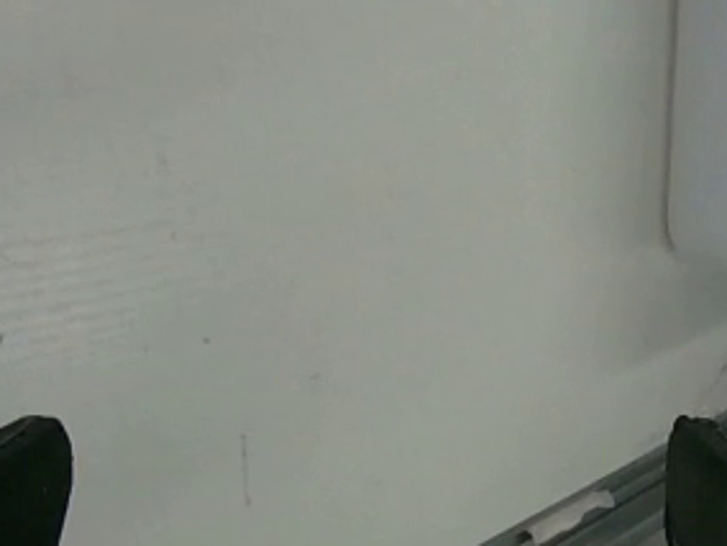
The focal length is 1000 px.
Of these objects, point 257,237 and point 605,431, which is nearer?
point 257,237

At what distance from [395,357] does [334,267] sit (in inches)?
2.20

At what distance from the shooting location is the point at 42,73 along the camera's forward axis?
303 millimetres

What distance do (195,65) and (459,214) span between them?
0.14 m

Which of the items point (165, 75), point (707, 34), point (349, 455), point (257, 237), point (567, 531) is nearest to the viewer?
point (165, 75)

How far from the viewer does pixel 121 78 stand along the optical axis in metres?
0.32

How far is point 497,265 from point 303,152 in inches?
4.98

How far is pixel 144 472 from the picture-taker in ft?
1.15

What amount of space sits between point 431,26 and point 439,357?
141 mm

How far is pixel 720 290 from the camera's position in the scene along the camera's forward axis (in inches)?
23.92

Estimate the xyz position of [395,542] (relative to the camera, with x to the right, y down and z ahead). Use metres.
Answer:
(0.015, 0.122, 0.447)

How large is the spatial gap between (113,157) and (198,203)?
0.117ft

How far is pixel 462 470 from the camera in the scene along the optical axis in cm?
46.9

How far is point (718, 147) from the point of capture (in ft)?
1.65

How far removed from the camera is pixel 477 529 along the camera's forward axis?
1.593 feet

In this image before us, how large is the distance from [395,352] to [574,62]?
16.4 cm

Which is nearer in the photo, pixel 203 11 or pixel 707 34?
pixel 203 11

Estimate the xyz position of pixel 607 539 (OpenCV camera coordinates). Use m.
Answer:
(0.140, 0.153, 0.561)

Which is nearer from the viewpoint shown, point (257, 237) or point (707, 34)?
point (257, 237)

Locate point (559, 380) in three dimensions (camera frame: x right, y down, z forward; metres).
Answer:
(0.101, 0.055, 0.508)

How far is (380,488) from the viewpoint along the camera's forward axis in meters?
0.43

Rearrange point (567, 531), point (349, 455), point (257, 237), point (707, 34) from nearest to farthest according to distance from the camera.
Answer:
point (257, 237) → point (349, 455) → point (707, 34) → point (567, 531)

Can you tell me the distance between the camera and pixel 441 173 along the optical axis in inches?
16.69
